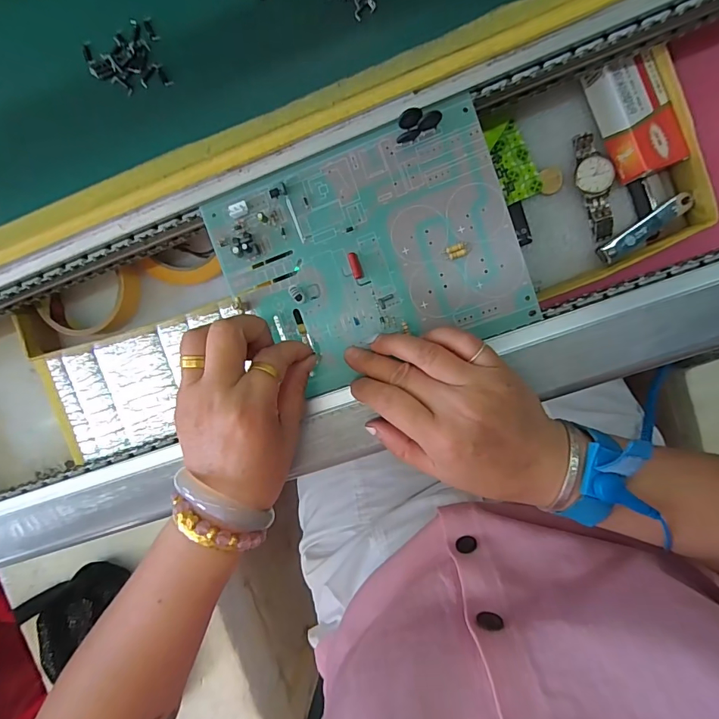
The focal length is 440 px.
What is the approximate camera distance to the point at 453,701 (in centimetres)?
22.2

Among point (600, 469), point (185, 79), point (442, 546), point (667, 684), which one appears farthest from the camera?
point (442, 546)

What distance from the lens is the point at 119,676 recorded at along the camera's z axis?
0.835ft

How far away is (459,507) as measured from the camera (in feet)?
1.09

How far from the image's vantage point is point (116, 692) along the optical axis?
0.837 ft

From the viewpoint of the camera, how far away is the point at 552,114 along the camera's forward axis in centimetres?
33.5

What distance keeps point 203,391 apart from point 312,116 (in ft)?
0.58

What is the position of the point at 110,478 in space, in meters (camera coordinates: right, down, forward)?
(-0.179, 0.086, 0.313)

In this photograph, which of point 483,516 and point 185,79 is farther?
point 483,516

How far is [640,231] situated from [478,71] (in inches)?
6.72

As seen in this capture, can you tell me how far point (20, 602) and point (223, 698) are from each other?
305mm

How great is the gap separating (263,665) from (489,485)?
550 mm

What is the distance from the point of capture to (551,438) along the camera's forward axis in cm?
25.7

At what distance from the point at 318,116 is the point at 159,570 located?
0.952 feet

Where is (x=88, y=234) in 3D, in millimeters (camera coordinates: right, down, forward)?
(-185, -85, 297)

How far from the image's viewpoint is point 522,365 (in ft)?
0.88

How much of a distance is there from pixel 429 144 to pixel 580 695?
12.08 inches

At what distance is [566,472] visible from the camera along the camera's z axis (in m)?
0.25

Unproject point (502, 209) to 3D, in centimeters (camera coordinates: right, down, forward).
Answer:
(8.8, -9.3, 27.0)

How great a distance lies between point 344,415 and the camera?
0.29 metres

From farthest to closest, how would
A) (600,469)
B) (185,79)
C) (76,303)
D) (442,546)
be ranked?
(76,303) → (442,546) → (185,79) → (600,469)

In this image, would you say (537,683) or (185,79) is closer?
(537,683)
